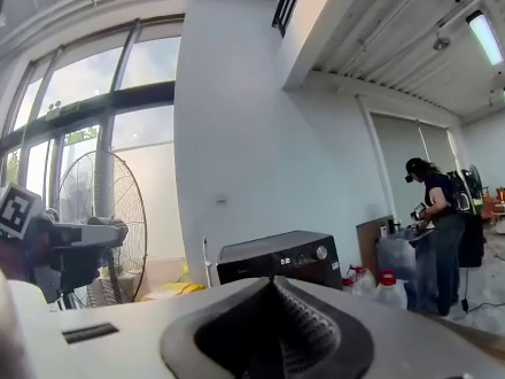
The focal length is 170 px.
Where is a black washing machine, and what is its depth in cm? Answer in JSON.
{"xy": [273, 260], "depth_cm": 76.4}
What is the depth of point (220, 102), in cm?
159.9
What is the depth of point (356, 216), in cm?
184.0
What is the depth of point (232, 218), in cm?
146.0
